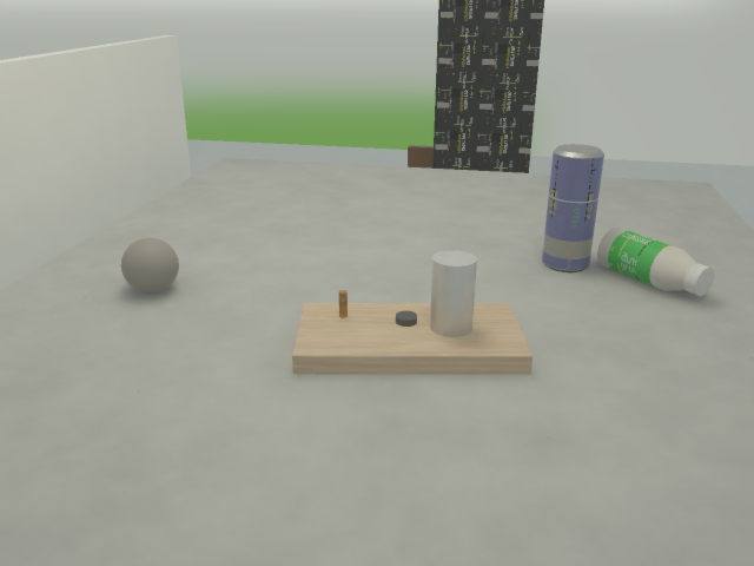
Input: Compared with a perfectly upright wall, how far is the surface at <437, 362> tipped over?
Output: 1°
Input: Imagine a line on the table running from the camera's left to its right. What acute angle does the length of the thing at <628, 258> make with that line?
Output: 58°
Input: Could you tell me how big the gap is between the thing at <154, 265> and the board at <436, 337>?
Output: 0.15 metres
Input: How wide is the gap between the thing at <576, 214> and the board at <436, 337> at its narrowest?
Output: 0.14 metres
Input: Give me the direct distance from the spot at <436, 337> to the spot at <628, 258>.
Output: 0.27 metres
